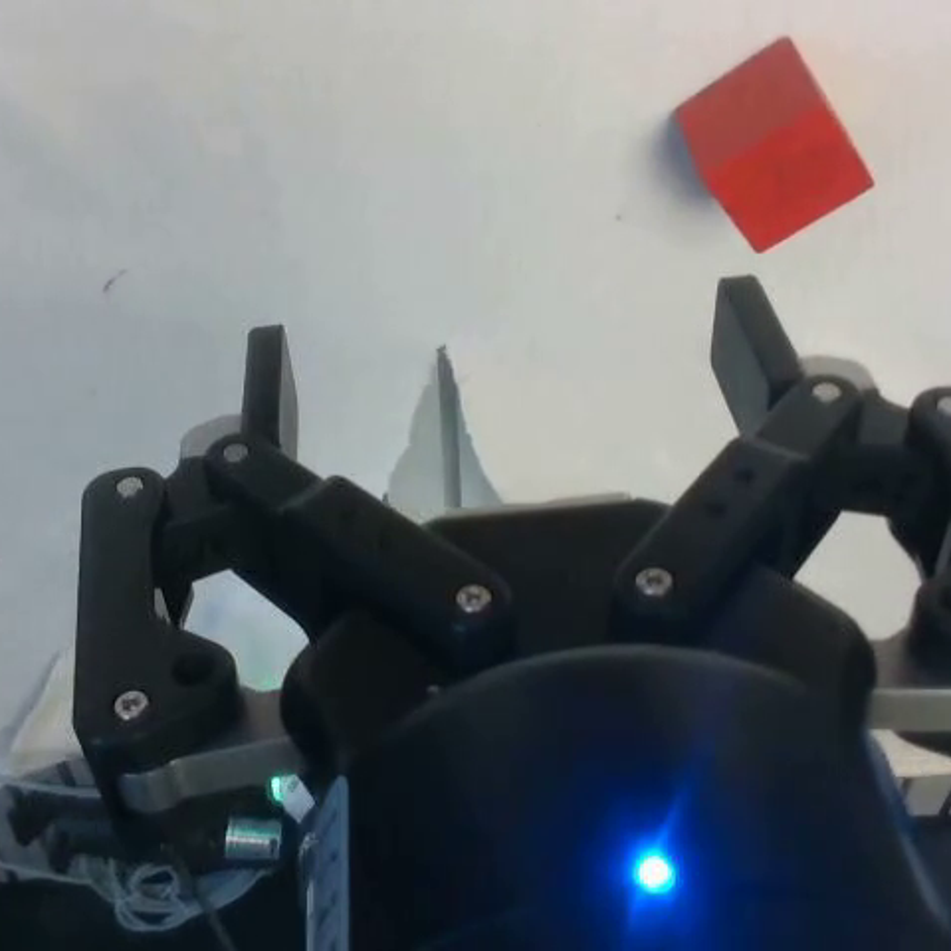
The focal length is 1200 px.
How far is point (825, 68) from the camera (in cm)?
47.8
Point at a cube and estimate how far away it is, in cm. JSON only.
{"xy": [771, 145], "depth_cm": 44.4}
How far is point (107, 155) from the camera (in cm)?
49.7
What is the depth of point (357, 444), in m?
0.619
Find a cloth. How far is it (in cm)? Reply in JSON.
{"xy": [115, 199], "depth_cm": 51.2}
